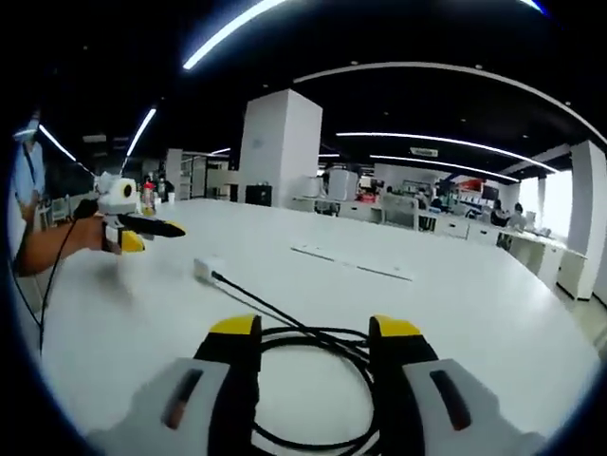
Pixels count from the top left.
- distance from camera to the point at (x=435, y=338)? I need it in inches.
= 7.2
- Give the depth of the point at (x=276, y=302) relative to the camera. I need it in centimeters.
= 25.9
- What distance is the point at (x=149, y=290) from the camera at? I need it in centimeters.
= 22.1
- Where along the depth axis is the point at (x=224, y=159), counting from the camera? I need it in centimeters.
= 552.7
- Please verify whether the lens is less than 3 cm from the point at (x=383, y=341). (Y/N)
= N
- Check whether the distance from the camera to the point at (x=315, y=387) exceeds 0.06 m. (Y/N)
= Y
